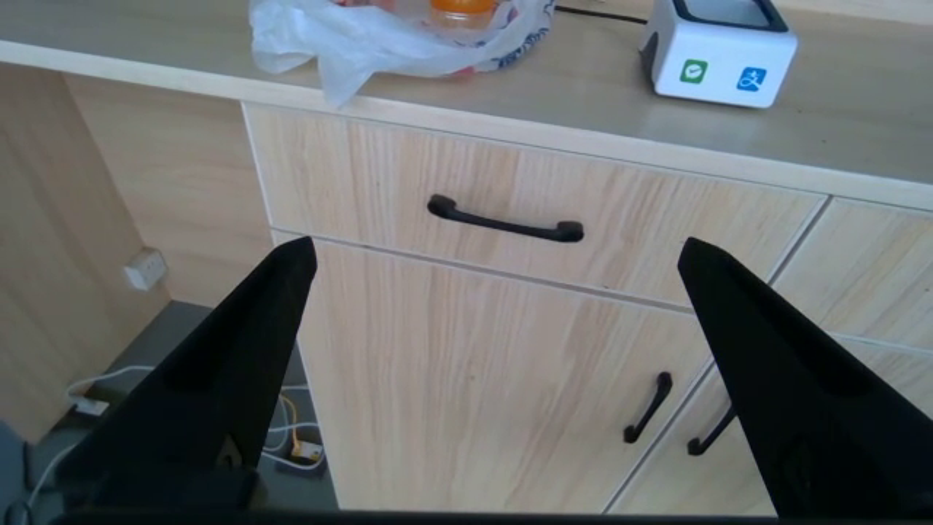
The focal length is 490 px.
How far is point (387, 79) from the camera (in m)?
0.389
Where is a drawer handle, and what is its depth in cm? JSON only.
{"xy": [442, 204], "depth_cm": 41.0}
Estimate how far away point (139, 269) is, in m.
1.298
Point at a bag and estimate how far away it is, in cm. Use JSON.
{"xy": [365, 41], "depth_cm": 34.7}
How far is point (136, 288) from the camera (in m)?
1.332
